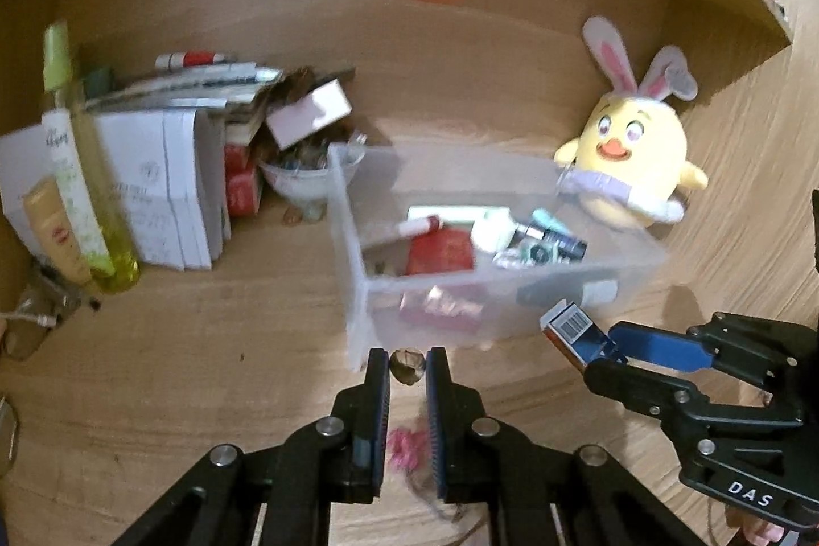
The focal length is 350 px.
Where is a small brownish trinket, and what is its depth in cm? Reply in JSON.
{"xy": [407, 365], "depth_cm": 12.9}
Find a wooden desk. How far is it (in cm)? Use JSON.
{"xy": [181, 376], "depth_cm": 18.4}
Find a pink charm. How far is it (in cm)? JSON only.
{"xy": [403, 446], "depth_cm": 17.9}
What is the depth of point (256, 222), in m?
0.307
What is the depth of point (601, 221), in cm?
31.0
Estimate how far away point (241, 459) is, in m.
0.068
